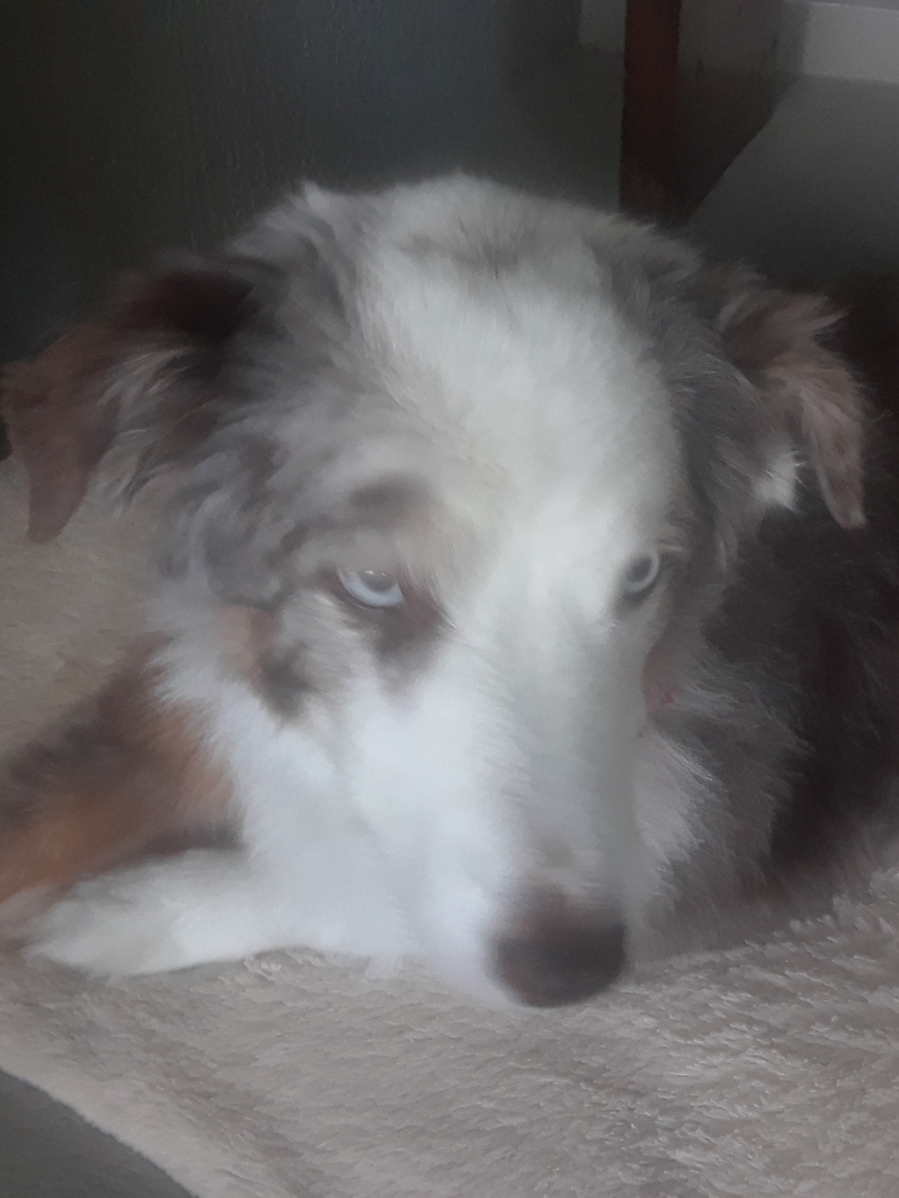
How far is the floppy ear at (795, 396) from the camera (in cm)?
47.0
